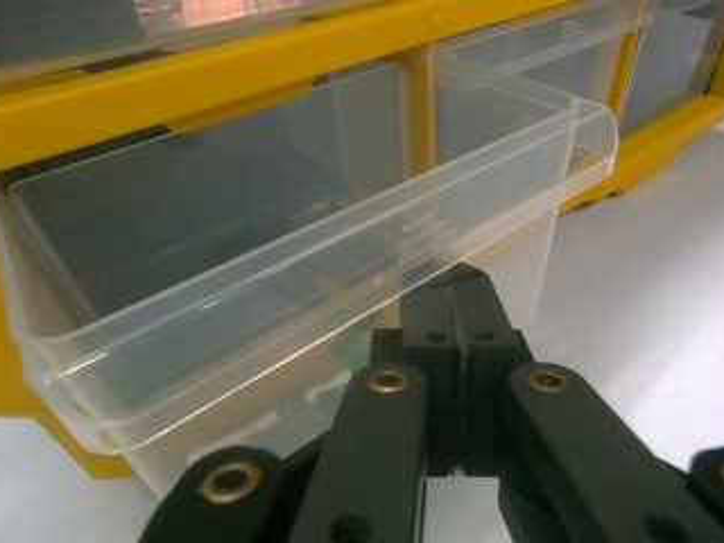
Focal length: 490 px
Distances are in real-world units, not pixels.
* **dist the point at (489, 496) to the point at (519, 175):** 99 mm
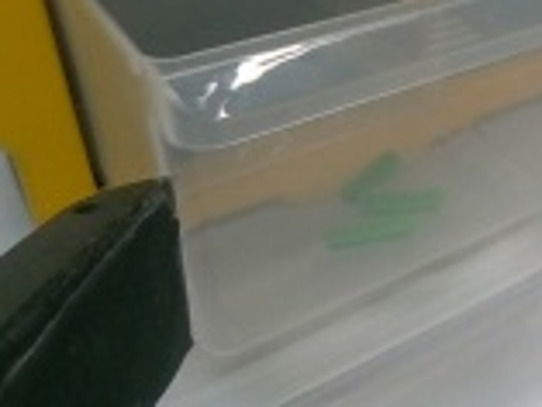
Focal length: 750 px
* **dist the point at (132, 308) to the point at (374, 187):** 109 mm
